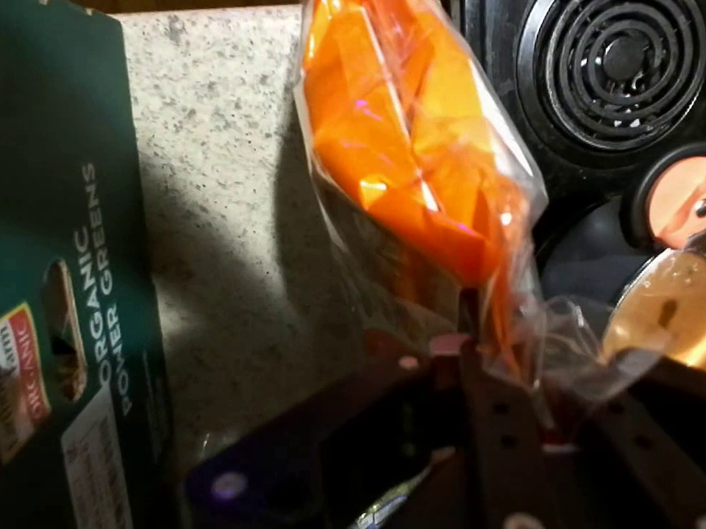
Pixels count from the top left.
Tell me how far into the scene the green box at pixel (x=35, y=190) sits, measured from the camera. Answer in a sentence.
The distance from the camera to the green box at pixel (x=35, y=190) comes out to 31.3 cm.
How much farther off is the point at (x=293, y=302) than the point at (x=637, y=397)? Answer in a sentence.
Along the optical axis, the point at (x=293, y=302) is offset behind the point at (x=637, y=397) by 44.4 cm.
Please tell me the depth of the point at (x=579, y=118) as seen from the camera. Answer in a sentence.
The estimated depth of the point at (x=579, y=118) from the camera is 48.9 cm.
